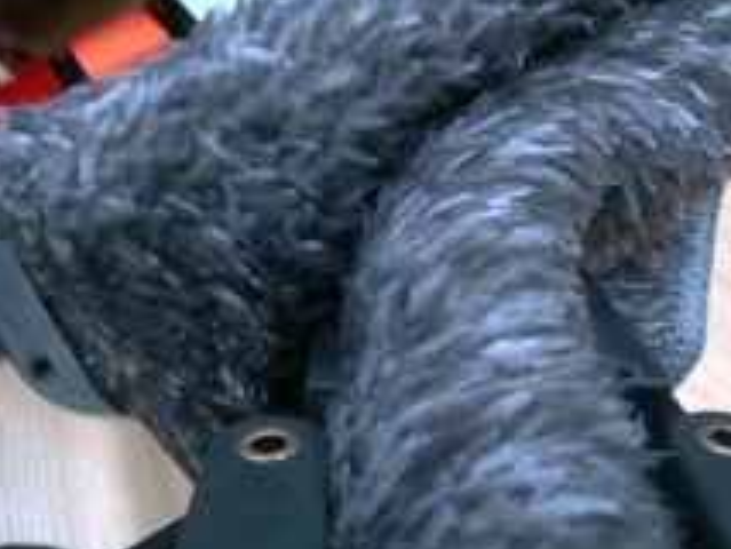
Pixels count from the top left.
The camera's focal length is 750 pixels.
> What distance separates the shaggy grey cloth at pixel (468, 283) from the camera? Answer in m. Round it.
0.08 meters
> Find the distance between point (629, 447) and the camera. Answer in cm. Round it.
7 centimeters
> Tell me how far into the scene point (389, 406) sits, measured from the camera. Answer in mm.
72 millimeters
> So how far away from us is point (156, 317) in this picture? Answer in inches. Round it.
4 inches
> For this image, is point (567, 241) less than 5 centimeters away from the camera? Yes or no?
no
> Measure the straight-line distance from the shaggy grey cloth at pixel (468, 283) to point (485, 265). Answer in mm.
3 millimeters
